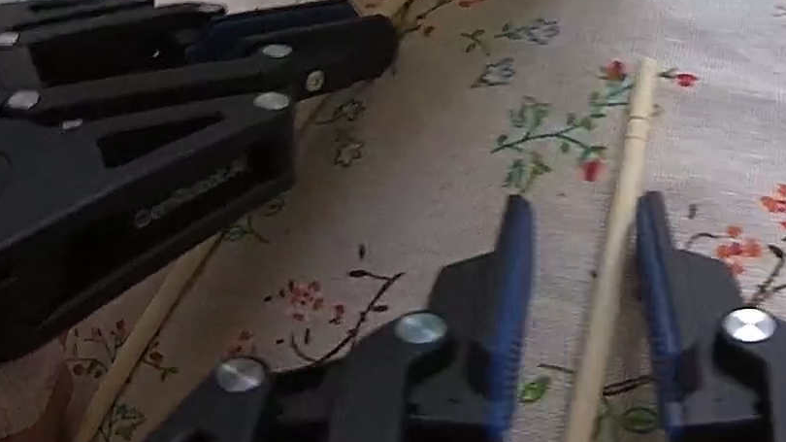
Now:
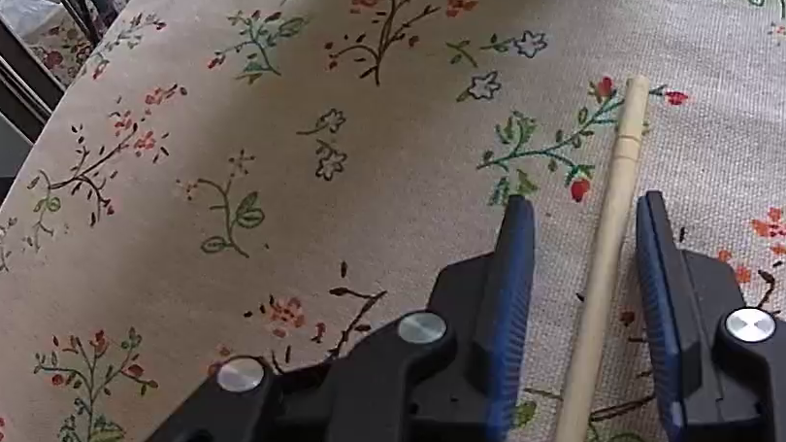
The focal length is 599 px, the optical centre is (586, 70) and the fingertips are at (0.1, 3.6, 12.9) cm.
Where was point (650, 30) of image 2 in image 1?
[659, 15]
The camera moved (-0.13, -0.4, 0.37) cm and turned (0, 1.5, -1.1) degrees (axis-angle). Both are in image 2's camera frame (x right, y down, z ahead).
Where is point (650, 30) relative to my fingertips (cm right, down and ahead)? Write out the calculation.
In image 1: (659, 15)
Lens distortion: small
Without the rotation = (659, 15) rotated by (0, -1.5, 1.1) degrees = (644, 16)
Parallax in y = 16 - 30 = -14 px
Pixels from centre = 16 - 70 = -54 px
Depth = (focal length · move down - pixels from centre · move ahead) / parallax = (599 · (-0.4) - (-54) · 0.37) / (-14) = (-239.6 - (-19.98)) / (-14) = -219.62 / (-14) = 15.7 cm
Right of the camera = (x - centre x) · depth / focal length = (650 - 586) · 15.7 / 599 = 1.7 cm
Down from the camera = (y - centre y) · depth / focal length = (30 - 70) · 15.7 / 599 = -1.0 cm
From the fingertips = (right, down, depth) - fingertips = (1.7, -1.0, 15.7) - (0.1, 3.6, 12.9) = (1.6, -4.6, 2.8) cm
Is that point where the fingertips would close? no
